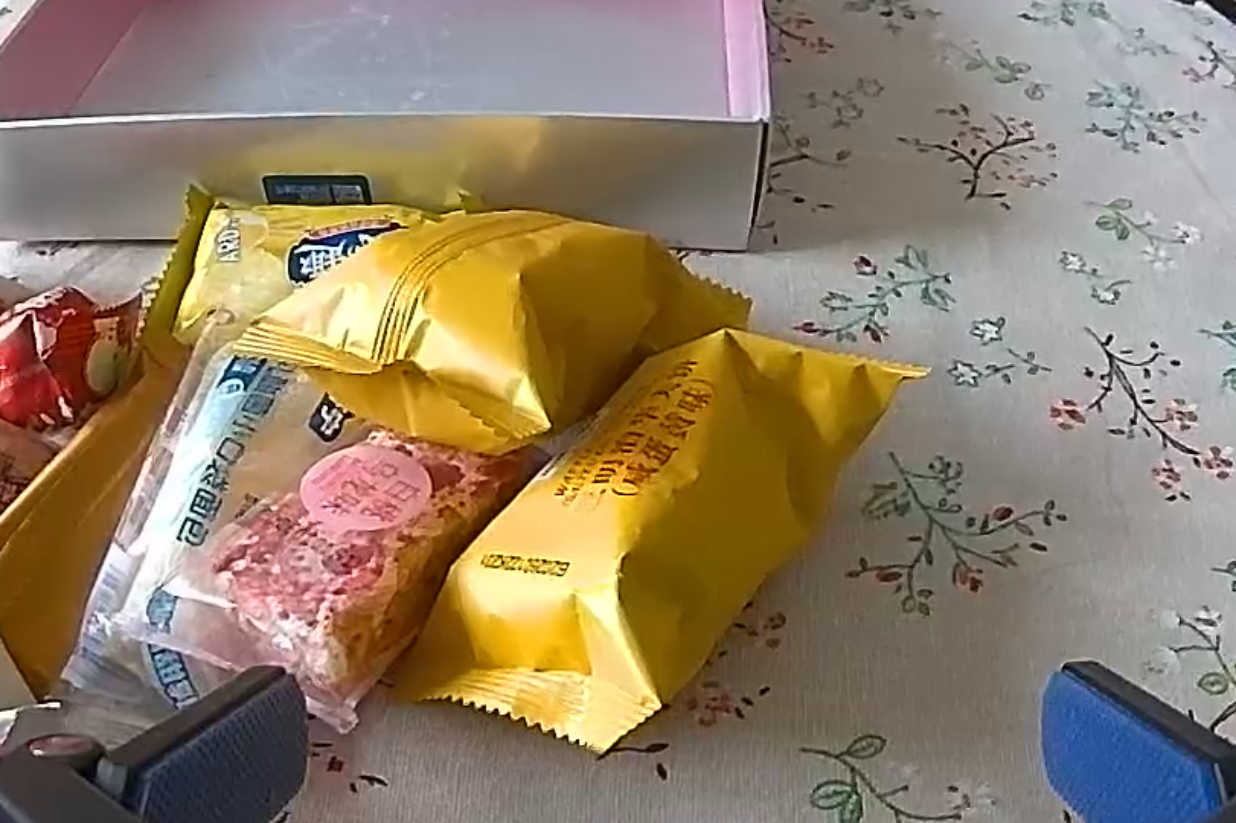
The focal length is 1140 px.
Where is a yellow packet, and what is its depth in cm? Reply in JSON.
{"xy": [619, 567], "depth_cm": 18.8}
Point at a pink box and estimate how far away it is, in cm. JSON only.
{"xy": [457, 23], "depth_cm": 39.3}
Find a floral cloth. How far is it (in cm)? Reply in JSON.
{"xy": [1186, 442], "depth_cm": 28.1}
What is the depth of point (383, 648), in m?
0.204
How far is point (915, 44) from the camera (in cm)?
39.9
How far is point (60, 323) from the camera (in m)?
0.235
